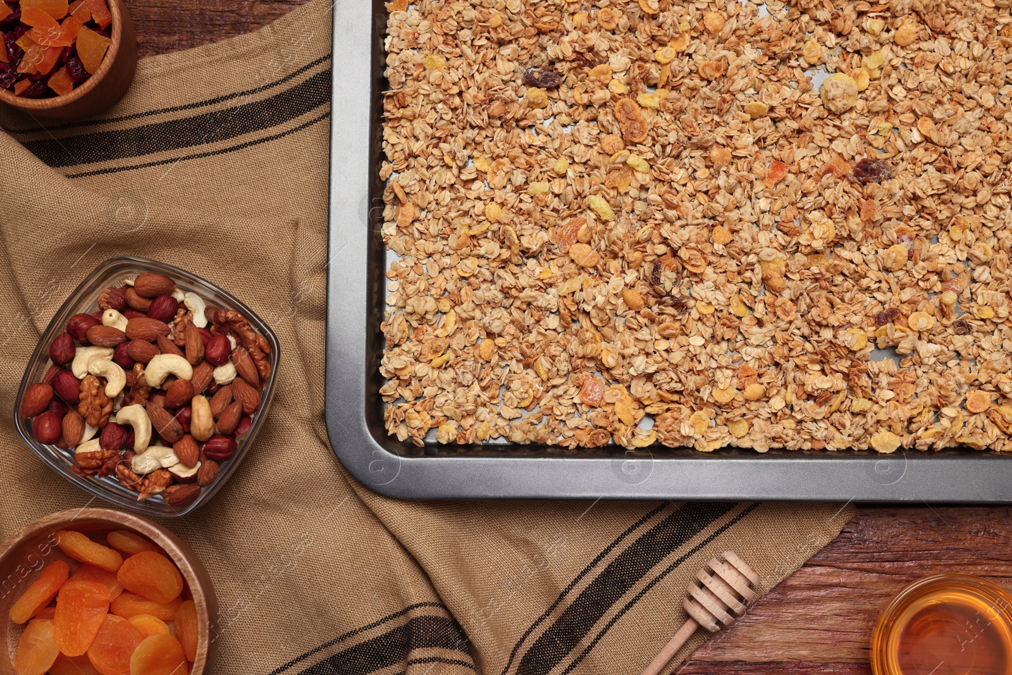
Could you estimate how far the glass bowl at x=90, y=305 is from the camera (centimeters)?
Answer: 58.8 centimeters
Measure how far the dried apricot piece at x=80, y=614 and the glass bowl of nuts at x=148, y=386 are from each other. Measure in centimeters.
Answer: 12.4 centimeters
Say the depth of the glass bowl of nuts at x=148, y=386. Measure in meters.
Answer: 0.564 meters
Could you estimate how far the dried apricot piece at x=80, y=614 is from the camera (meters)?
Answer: 0.558 meters
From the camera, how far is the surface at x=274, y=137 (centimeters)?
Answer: 61.5 centimeters
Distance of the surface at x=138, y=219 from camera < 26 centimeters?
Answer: Nope
